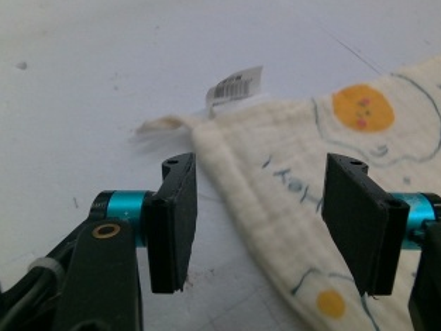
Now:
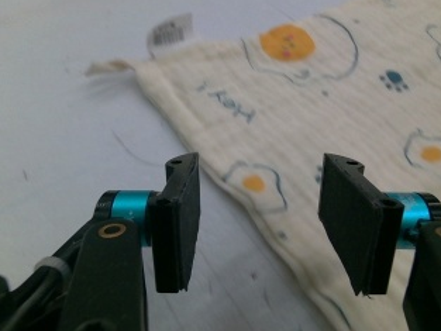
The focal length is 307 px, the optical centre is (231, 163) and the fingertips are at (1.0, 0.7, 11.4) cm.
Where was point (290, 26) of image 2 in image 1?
[366, 86]
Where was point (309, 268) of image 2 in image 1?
out of view
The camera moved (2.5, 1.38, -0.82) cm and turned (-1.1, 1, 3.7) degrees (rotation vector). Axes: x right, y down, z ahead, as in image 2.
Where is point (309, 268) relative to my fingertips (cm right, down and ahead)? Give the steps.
In image 1: out of view, so can't triangulate
Depth by eye ~ 12.0 cm
Right of the camera = (x - centre x) * depth / focal length = (309 - 231) * 12.0 / 307 = 3.0 cm
Down from the camera = (y - centre y) * depth / focal length = (268 - 163) * 12.0 / 307 = 4.1 cm
From the fingertips = (right, down, depth) - fingertips = (3.0, 4.1, 12.0) - (1.0, 0.7, 11.4) = (2.0, 3.4, 0.6) cm
Between the fingers? no
